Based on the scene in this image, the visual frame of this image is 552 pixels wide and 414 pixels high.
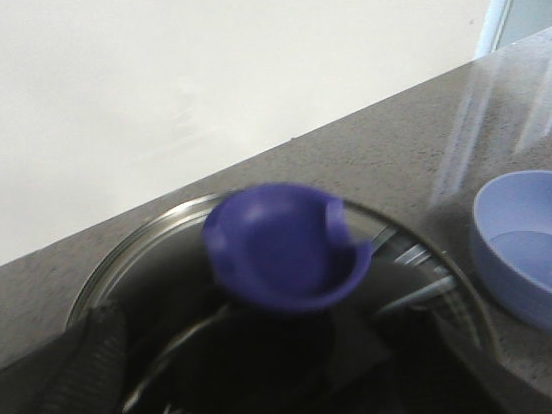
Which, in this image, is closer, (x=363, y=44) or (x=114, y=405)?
(x=114, y=405)

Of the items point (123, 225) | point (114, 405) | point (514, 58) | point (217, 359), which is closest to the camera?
point (114, 405)

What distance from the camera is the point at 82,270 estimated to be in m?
0.410

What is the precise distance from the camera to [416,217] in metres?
0.471

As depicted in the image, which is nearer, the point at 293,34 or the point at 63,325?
the point at 63,325

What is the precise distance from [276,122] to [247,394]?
40.1 centimetres

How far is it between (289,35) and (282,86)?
53mm

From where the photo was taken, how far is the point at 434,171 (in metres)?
0.529

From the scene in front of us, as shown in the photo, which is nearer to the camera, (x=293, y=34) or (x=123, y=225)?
(x=123, y=225)

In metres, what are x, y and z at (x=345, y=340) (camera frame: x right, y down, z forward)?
(0.026, 0.049, 0.183)

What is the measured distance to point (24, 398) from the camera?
72 millimetres

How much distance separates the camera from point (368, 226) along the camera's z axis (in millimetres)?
259

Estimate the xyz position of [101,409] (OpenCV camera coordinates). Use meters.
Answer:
(-0.032, 0.037, 0.090)

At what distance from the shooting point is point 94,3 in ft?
1.143

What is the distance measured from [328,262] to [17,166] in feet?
0.973

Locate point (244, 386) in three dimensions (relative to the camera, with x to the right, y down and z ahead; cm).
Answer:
(-1.1, 6.1, 17.0)

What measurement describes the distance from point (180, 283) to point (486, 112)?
531mm

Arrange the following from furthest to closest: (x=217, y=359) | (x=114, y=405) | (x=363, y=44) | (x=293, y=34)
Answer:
1. (x=363, y=44)
2. (x=293, y=34)
3. (x=217, y=359)
4. (x=114, y=405)

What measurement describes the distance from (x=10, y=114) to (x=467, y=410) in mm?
361

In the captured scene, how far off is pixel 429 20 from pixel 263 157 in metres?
0.282

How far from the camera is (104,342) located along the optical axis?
0.094 meters

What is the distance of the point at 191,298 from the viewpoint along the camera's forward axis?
0.675ft

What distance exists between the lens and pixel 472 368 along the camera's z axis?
84 millimetres
